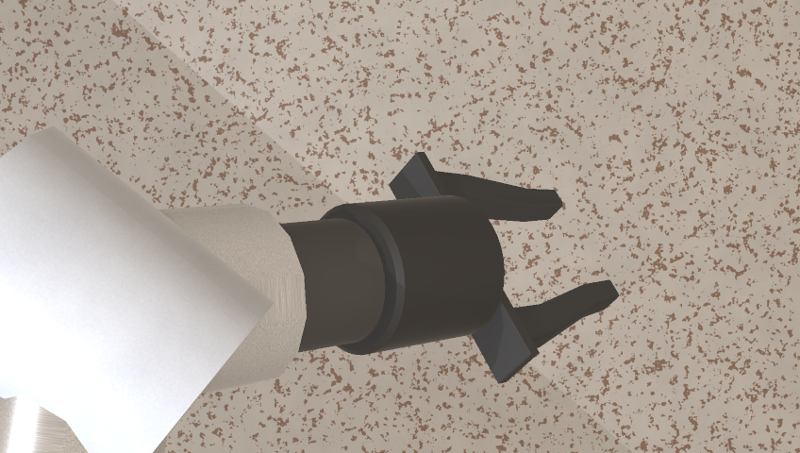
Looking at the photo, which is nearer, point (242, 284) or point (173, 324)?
point (173, 324)

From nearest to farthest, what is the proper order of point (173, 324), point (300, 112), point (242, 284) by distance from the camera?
point (173, 324)
point (242, 284)
point (300, 112)

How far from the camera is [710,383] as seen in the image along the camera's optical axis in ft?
5.084

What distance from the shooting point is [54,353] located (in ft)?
1.315

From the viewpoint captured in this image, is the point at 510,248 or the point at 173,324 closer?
the point at 173,324

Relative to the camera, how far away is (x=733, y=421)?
1552 mm

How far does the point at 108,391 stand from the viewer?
0.401 meters

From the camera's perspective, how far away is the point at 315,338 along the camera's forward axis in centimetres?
49.1

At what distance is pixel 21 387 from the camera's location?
406 millimetres

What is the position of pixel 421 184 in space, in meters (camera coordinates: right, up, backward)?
(0.009, 0.019, -0.578)

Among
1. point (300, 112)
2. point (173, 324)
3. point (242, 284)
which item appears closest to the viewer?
point (173, 324)

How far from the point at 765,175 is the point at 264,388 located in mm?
643

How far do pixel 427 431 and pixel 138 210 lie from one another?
1.154 m

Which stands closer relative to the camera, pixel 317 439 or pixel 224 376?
pixel 224 376

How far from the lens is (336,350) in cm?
154.5

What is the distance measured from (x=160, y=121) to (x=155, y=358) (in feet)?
3.803

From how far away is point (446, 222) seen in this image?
0.531 metres

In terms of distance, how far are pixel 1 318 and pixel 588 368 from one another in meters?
1.207

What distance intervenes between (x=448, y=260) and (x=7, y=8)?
114.4 centimetres

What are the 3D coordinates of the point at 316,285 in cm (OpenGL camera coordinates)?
(-3.1, -2.2, -48.1)

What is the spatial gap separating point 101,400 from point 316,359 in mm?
1149

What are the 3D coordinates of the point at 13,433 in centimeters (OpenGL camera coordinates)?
(-12.0, -6.4, -40.6)

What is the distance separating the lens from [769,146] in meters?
1.537
